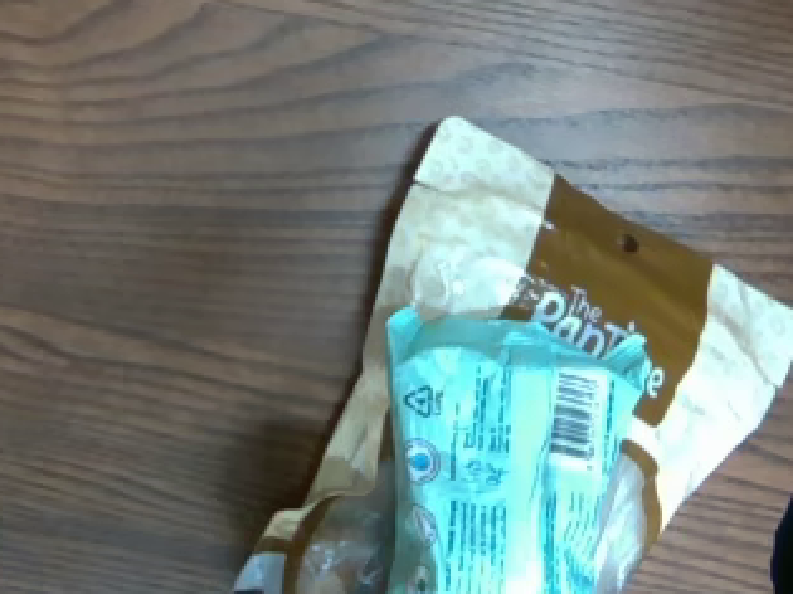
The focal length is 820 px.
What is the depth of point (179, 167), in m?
0.30
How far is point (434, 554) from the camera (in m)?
0.23
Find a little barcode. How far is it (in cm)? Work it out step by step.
Pixel: (580, 388)
Opposite edges: (570, 457), (581, 375)
Apparent size = √((581 − 570)² + (457 − 375)²) = 83 px
Actual size ≈ 2.4 cm
Distance = focal length × actual size / apparent size = 820 × 2.4 / 83 = 23.7 cm
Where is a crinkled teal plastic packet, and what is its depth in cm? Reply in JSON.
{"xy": [512, 406], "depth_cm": 24.3}
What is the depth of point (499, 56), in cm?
29.6
